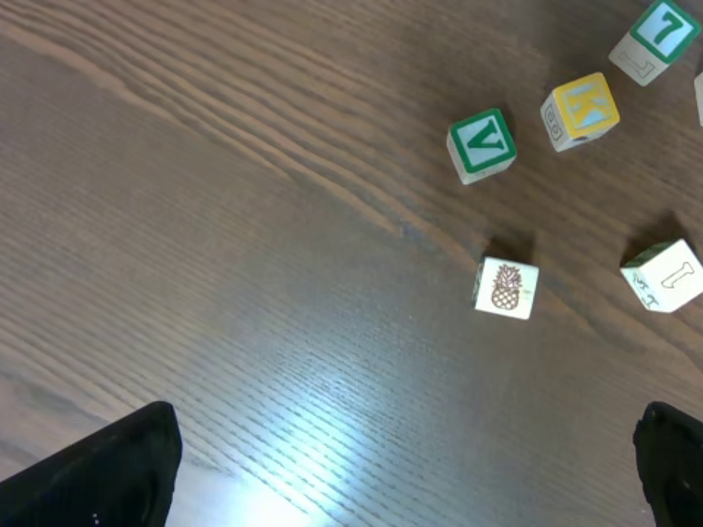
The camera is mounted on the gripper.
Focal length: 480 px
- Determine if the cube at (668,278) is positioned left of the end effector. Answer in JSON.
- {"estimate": false}
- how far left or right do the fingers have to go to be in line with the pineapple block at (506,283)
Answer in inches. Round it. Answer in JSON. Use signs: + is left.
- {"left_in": -2}
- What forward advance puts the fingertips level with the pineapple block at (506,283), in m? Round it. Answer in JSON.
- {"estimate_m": 0.16}
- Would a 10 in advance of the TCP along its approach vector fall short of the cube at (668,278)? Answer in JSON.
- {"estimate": false}
